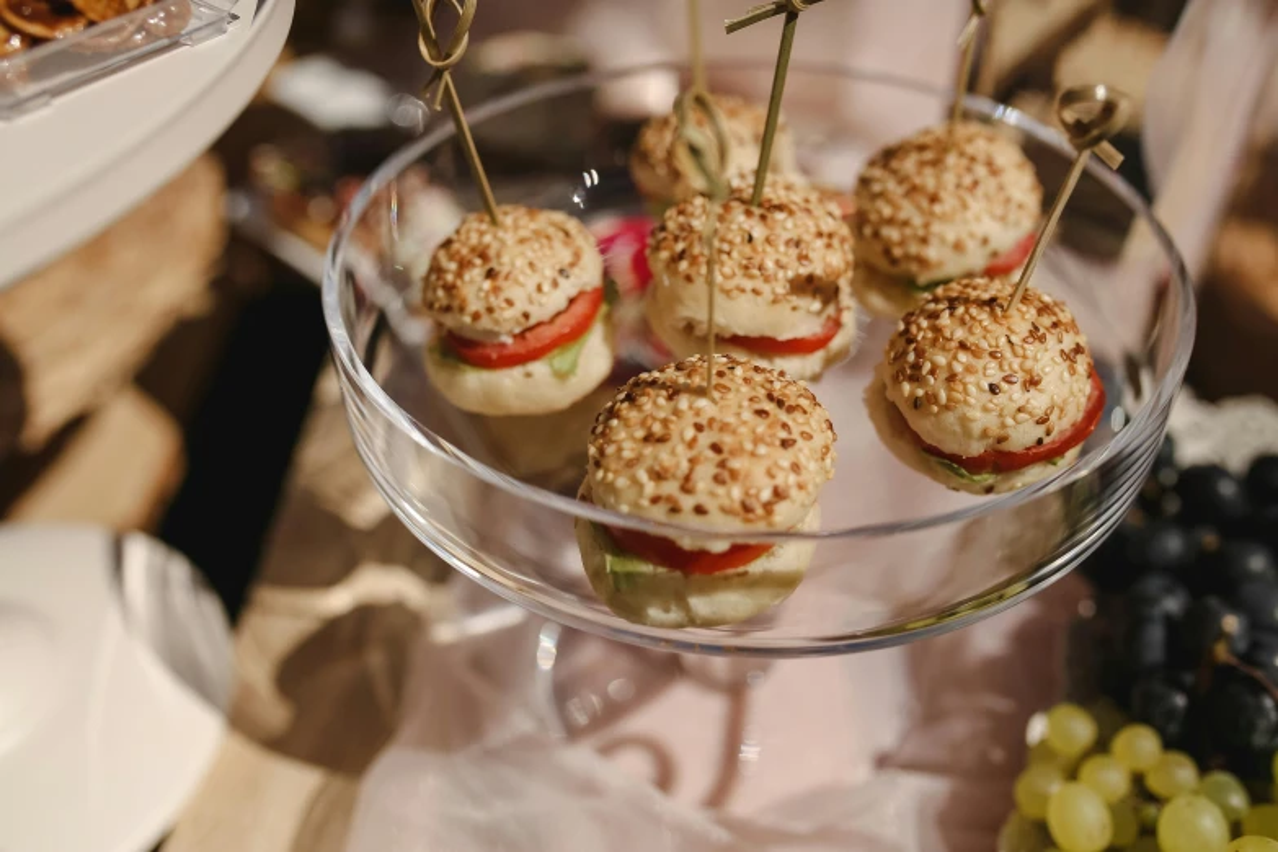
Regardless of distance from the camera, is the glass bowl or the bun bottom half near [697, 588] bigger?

The glass bowl

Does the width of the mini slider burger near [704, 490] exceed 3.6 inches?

No

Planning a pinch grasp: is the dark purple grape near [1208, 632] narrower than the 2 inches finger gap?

Yes

